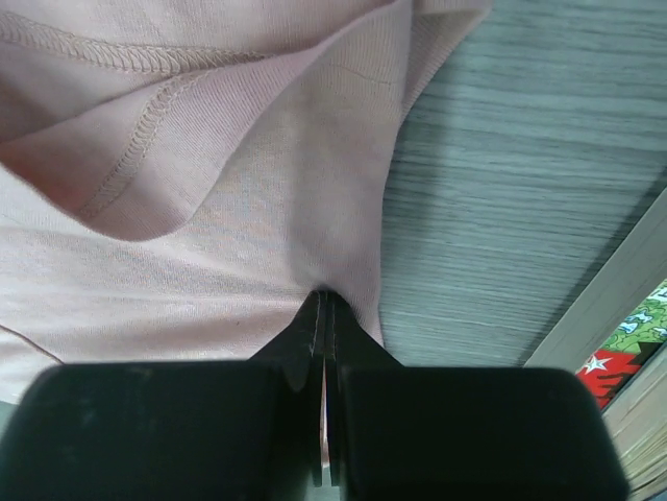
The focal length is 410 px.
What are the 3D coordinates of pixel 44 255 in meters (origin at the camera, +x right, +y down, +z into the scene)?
(-0.102, 0.002, 0.141)

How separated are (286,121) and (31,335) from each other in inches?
6.00

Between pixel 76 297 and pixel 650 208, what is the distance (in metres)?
0.197

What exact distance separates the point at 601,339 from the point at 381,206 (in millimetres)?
80

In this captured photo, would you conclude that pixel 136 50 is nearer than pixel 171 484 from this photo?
No

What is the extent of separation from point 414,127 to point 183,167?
0.065 metres

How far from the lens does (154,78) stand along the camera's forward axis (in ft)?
0.344

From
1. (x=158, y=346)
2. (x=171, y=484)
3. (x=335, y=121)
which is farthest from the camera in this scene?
(x=158, y=346)

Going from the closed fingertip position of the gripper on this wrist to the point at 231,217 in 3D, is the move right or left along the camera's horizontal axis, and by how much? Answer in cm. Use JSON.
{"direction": "left", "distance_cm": 2.9}

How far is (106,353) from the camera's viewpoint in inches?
7.01

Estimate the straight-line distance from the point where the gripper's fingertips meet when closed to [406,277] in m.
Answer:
0.030

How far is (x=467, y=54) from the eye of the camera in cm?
9.7

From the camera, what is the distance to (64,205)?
12.2cm

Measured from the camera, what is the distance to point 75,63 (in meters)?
0.104

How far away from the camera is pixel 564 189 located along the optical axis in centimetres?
11.7

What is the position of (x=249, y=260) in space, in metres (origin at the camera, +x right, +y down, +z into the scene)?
(-0.028, 0.003, 0.135)

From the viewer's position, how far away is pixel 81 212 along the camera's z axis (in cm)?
12.3

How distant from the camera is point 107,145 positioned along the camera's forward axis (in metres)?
0.114

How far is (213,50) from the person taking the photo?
0.328 feet

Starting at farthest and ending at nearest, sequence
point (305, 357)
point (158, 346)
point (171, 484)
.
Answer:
point (158, 346) > point (305, 357) > point (171, 484)

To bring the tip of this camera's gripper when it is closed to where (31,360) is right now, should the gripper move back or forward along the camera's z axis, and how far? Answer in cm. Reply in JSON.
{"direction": "forward", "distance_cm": 3.6}

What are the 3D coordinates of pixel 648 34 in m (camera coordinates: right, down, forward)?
(0.070, -0.048, 0.091)

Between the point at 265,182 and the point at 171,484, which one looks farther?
the point at 265,182

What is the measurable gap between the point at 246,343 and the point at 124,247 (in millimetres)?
60

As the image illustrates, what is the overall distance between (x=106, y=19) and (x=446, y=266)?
11.9 centimetres

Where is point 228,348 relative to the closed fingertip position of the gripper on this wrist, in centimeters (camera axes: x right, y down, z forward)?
(-4.1, 2.3, 1.9)

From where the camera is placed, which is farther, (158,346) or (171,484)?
(158,346)
